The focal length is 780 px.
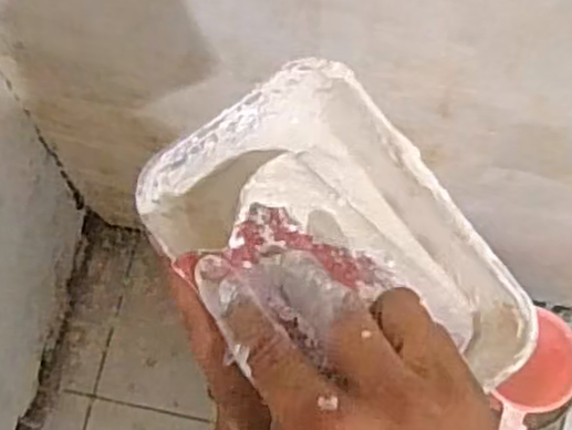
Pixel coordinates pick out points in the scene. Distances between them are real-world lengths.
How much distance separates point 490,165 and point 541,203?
0.375 ft

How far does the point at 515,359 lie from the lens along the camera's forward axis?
1.122ft

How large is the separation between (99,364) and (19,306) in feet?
0.683

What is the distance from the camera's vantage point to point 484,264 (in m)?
0.351

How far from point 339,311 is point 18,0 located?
0.612 m

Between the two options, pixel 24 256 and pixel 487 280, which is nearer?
pixel 487 280

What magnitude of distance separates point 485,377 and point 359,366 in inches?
3.63

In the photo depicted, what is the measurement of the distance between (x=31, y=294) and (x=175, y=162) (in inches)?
32.83

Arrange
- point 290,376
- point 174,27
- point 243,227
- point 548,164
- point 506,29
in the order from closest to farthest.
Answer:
point 290,376 < point 243,227 < point 506,29 < point 174,27 < point 548,164

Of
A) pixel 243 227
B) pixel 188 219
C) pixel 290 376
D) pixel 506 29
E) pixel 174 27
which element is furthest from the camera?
pixel 174 27

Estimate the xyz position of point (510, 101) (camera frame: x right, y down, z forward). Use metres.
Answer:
(0.218, -0.110, 0.769)

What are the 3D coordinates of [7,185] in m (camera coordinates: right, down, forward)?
(-0.354, -0.037, 0.984)

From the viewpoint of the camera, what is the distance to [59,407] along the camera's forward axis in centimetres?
122.0

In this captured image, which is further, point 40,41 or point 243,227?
point 40,41

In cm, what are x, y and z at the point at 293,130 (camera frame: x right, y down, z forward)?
(0.4, -4.2, 38.8)

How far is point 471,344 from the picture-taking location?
1.192ft

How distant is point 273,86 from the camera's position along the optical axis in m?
0.364

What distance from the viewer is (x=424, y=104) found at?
79.4 centimetres

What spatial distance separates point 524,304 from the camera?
34.5cm

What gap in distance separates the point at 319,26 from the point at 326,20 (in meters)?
0.011

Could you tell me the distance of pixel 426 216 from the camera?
0.363 meters

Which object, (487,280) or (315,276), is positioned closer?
(315,276)

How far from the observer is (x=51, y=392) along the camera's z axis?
1215 mm
